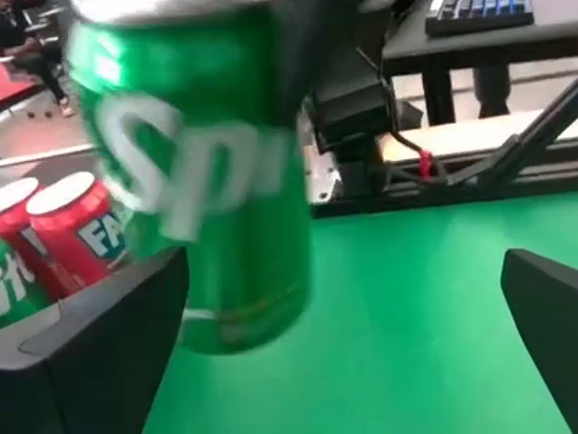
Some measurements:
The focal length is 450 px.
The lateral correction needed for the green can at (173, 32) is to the left.
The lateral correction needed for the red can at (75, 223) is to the left.
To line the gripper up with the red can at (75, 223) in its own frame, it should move 0.185 metres to the left and 0.085 metres down.
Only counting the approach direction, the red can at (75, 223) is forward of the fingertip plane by 0.211 metres.
